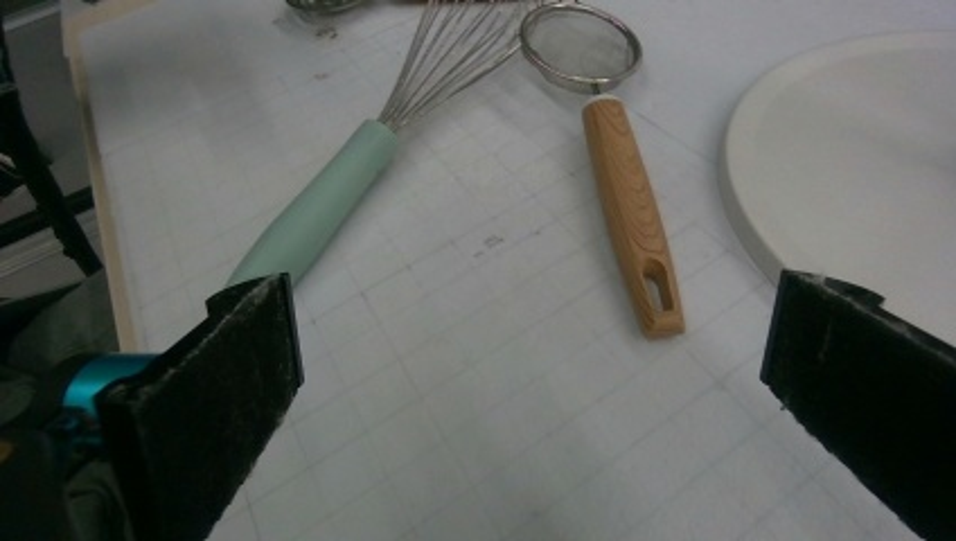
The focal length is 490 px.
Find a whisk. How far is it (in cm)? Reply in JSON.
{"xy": [465, 41], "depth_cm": 32.9}
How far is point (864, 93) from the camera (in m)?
0.238
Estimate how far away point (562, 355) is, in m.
0.193
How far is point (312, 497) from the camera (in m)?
0.175
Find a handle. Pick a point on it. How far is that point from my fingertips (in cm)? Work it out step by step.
Where the fingertips would meet: pixel (517, 298), depth ≈ 11.2 cm
Handle: pixel (627, 204), depth ≈ 20.6 cm
Forward = object depth − fingertip depth = 20.6 − 11.2 = 9.4 cm
Right of the fingertips ≈ 5.4 cm
Down from the fingertips ≈ -3.4 cm
Total distance = √(forward² + right² + down²) = √(9.4² + 5.4² + (-3.4)²) = 11.4 cm
